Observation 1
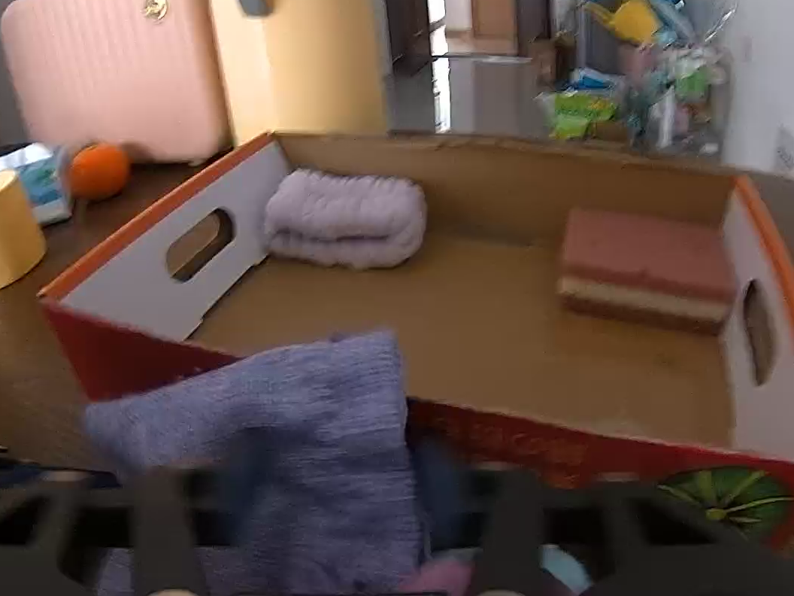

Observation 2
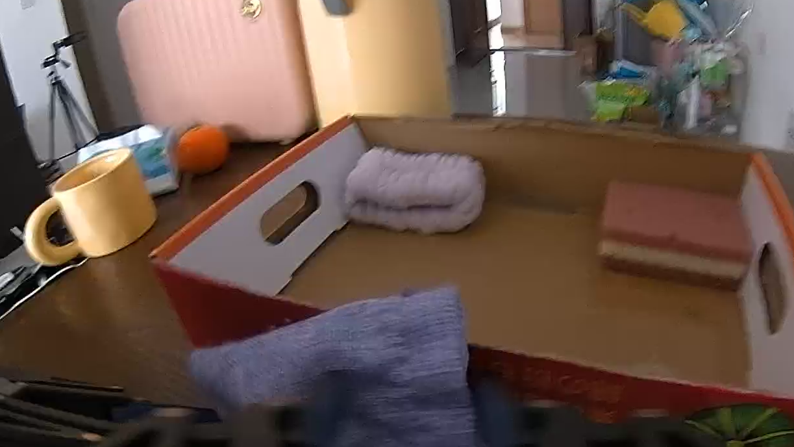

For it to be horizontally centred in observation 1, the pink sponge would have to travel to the left.
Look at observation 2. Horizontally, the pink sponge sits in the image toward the right.
